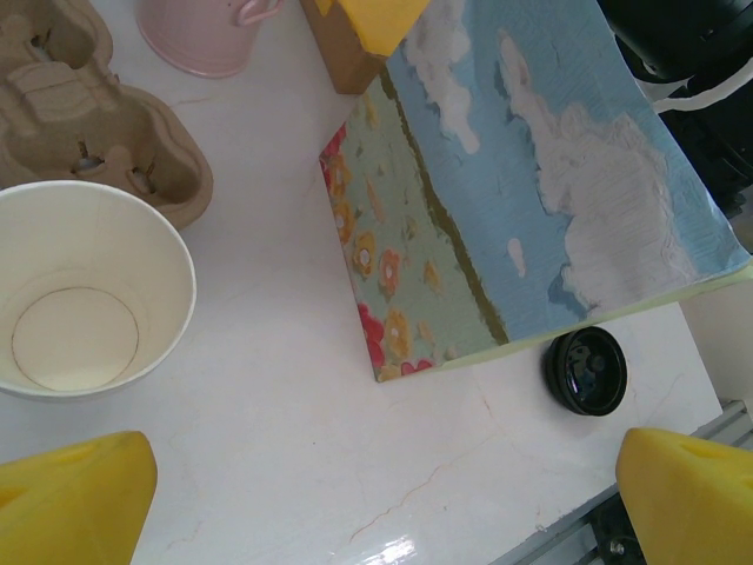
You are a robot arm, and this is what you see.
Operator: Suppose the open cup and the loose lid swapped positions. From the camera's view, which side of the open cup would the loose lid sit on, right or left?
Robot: Left
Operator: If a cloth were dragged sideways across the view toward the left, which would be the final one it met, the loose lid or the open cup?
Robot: The open cup
